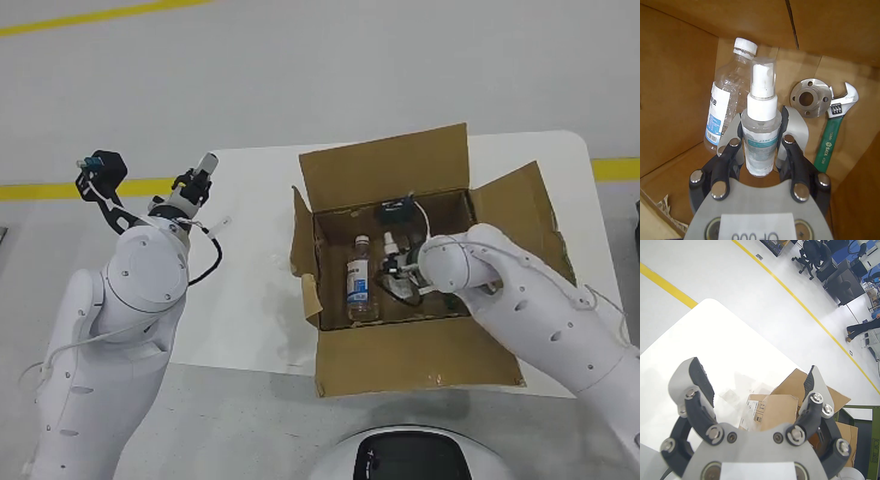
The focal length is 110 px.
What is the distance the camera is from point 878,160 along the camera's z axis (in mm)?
126

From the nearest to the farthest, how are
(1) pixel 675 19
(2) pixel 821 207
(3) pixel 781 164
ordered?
(2) pixel 821 207 < (3) pixel 781 164 < (1) pixel 675 19

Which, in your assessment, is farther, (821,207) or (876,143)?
(876,143)

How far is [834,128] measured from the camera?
0.506 feet

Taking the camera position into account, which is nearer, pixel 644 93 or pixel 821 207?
pixel 821 207

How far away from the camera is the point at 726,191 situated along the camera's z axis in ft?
0.19

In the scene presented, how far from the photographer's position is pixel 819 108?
15.5cm

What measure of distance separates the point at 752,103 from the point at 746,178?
0.547ft

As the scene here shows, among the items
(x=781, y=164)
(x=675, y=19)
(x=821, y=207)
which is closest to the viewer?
(x=821, y=207)

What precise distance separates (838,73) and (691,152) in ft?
0.94

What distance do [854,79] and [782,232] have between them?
0.18 meters

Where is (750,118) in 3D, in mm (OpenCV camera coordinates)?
(-10, -1, 100)

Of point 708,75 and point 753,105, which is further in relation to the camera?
point 708,75

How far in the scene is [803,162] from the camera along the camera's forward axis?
0.07 meters

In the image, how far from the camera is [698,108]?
0.21m

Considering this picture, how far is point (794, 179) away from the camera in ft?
0.20

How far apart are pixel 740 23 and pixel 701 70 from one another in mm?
116

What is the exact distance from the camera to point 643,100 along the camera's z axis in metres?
0.13

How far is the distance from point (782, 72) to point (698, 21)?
5.01 inches

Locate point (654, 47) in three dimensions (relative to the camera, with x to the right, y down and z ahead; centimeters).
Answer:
(-12.3, -8.4, 11.7)

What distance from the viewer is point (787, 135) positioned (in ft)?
0.29

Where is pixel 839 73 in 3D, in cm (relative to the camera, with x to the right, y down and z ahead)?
(10.7, -6.3, 13.8)

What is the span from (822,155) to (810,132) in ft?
0.13
